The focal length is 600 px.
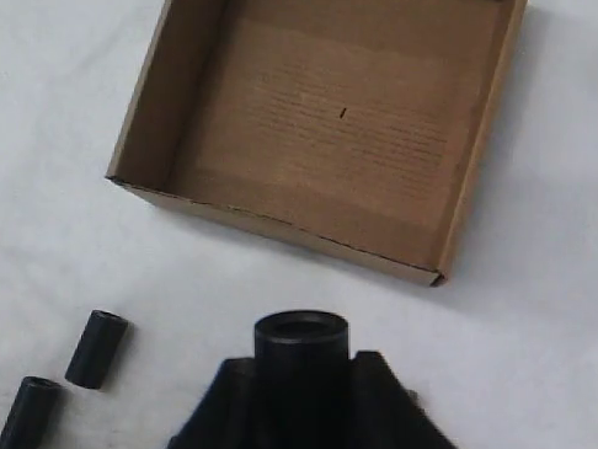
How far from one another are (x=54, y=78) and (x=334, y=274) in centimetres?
16.5

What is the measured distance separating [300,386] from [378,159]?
19.4cm

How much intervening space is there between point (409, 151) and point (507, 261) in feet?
0.218

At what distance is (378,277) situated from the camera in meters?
0.268

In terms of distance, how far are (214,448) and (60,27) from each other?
0.267 meters

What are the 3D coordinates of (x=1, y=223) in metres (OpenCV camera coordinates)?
(-0.141, -0.001, 0.288)

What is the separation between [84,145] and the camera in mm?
288

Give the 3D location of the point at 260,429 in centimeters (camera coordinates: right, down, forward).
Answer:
(-0.7, 3.6, 10.8)

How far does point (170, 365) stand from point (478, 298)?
0.139 m

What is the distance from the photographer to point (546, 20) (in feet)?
0.895

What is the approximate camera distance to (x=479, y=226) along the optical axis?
0.873 feet

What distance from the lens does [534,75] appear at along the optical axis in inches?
10.65

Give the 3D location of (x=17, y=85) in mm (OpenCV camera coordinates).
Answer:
(-137, -68, 294)

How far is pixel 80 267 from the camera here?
282 mm

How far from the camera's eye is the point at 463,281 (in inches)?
10.39

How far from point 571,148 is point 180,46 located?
0.178 meters

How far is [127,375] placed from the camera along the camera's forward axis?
0.899 feet

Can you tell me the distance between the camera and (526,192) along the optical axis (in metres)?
0.265
